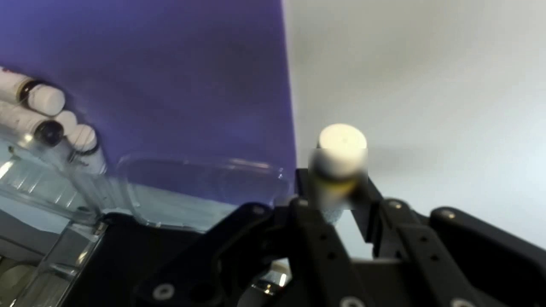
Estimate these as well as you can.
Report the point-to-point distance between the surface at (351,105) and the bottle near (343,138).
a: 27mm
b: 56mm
b
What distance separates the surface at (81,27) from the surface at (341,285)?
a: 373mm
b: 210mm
b
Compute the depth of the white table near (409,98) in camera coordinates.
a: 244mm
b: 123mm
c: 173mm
c
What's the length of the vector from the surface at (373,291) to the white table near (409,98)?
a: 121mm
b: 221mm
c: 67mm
a
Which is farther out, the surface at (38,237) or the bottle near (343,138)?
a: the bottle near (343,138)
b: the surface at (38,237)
b
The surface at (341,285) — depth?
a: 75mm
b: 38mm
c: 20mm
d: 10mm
a
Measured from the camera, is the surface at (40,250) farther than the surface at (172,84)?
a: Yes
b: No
a
